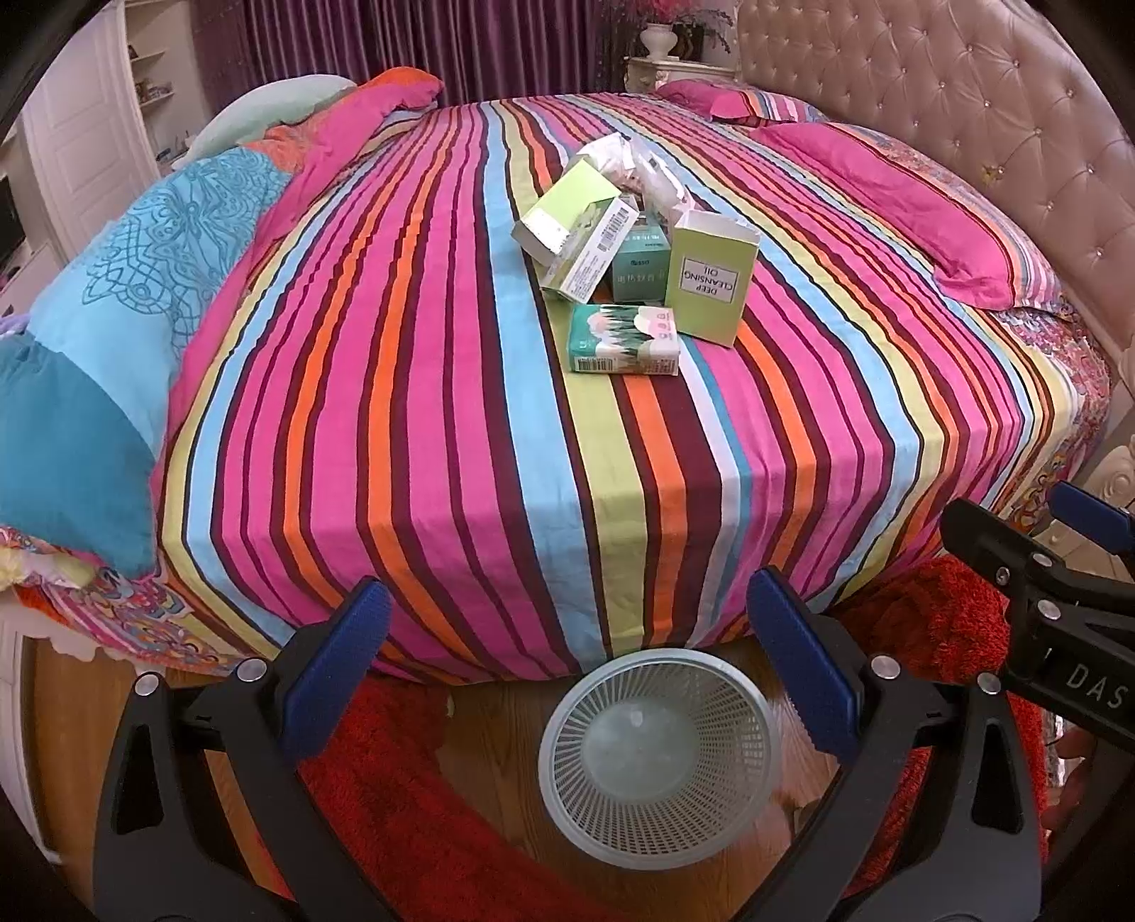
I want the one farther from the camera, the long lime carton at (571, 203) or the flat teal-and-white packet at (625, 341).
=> The long lime carton is the more distant one.
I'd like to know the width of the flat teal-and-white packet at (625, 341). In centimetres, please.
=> Approximately 7.0 centimetres.
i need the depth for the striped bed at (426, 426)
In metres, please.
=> About 0.268 metres from the camera.
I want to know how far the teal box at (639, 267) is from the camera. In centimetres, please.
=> About 30.2 centimetres from the camera.
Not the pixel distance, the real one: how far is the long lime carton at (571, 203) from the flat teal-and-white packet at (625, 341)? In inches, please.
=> My estimate is 5.8 inches.
